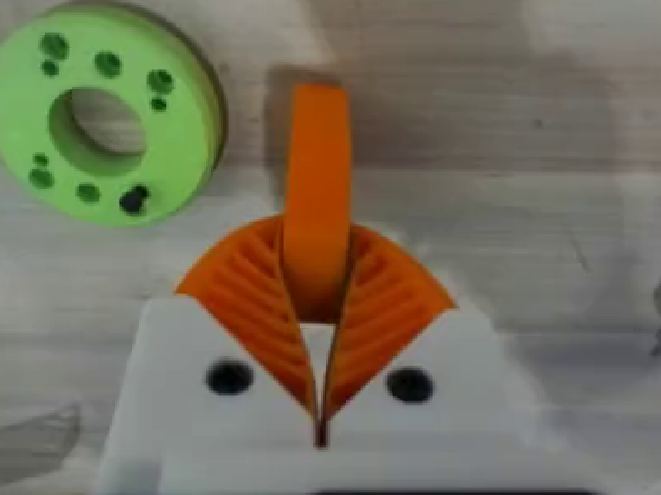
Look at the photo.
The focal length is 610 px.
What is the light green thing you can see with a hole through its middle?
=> It is a thick, ring-shaped disc with several smaller holes in its face.
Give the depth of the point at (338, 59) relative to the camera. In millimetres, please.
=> 214 millimeters
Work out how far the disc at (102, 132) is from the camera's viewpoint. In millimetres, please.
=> 234 millimeters
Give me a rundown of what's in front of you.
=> I'm looking down at a pale surface with streaks that look like wood grain. My ribbed orange fingers, on a white base, have an orange piece between them. A green ring lies off to the upper left, and most of the rest of the surface is clear.
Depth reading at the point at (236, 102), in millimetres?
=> 226 millimeters
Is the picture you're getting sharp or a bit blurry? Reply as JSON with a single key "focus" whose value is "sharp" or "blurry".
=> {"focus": "blurry"}
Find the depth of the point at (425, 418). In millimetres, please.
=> 116 millimeters
